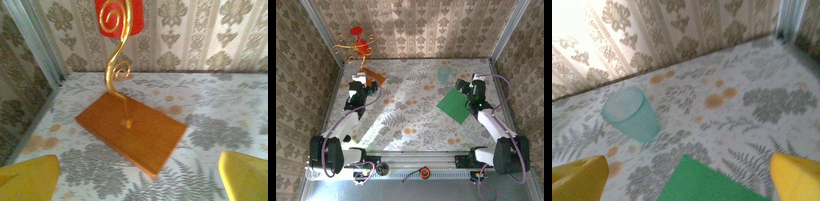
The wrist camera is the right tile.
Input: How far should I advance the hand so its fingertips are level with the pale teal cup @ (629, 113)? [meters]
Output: 0.172 meters
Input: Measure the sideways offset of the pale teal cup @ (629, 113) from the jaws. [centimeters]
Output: 9.7 centimeters left
